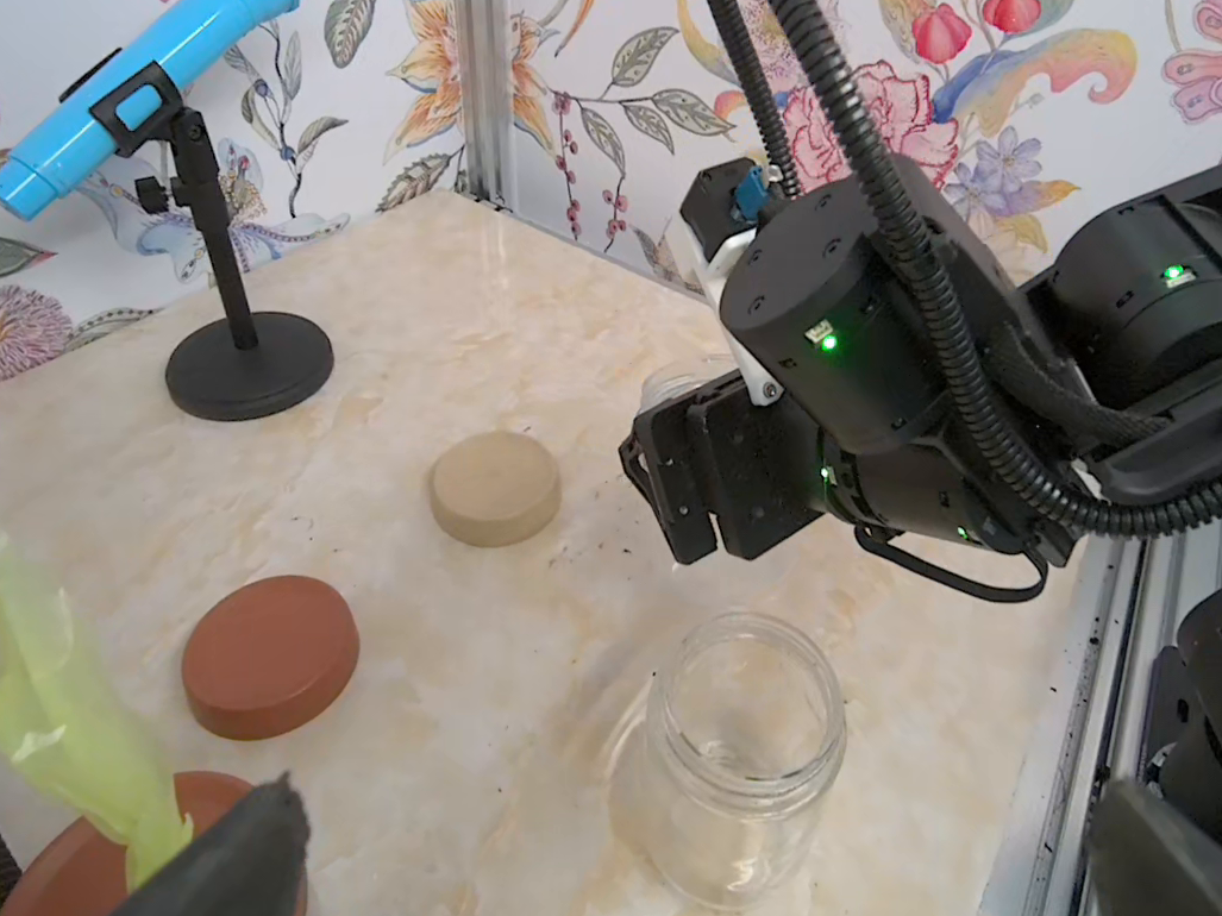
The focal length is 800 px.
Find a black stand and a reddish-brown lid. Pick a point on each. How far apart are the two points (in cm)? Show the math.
Black stand: pixel (246, 369), depth ~ 58.6 cm
Reddish-brown lid: pixel (270, 660), depth ~ 41.3 cm
Offset in the image plane ~ 18.0 cm
Depth offset = 58.6 - 41.3 = 17.3 cm
Distance = sqrt(offset in the image plane**2 + depth offset**2) = sqrt(18.0**2 + 17.3**2) = 25.0 cm
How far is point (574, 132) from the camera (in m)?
0.844
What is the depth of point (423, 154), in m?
0.842
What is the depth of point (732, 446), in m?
0.319
